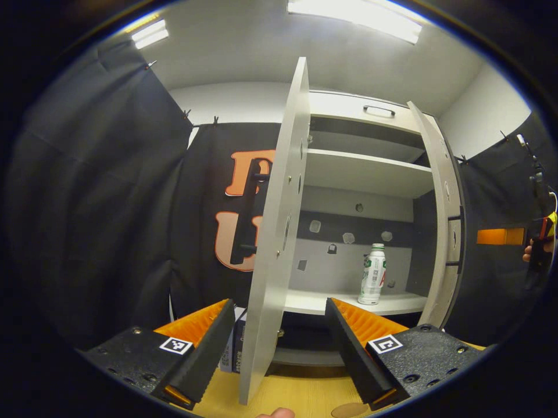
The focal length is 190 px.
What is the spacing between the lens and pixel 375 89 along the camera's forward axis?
4.505 feet

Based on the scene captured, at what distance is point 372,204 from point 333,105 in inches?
17.77

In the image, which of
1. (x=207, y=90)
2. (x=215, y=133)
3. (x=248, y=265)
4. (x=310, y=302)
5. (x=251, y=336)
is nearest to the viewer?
(x=251, y=336)

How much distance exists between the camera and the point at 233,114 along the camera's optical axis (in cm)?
150.9

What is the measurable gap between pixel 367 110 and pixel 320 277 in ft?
2.26

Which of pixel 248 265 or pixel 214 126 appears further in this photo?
pixel 214 126

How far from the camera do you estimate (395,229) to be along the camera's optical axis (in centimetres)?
64.7

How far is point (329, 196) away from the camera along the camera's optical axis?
0.71 meters

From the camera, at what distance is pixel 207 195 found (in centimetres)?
92.6

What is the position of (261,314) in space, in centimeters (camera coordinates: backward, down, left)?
(-14.9, 11.4, 1.7)

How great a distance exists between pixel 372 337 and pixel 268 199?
0.15 meters

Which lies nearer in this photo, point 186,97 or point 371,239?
point 371,239

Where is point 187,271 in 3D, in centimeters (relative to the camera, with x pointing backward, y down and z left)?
(-79.7, 35.4, 45.7)

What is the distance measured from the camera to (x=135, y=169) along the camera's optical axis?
0.57 meters

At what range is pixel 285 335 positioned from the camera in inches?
19.69

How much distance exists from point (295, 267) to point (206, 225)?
1.676ft

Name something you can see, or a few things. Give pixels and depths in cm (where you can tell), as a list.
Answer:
- white bottle (372,273): 43.1 cm
- yellow wooden table (294,395)
- white cabinet (364,171): 51.8 cm

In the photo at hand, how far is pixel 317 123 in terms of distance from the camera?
0.51 meters
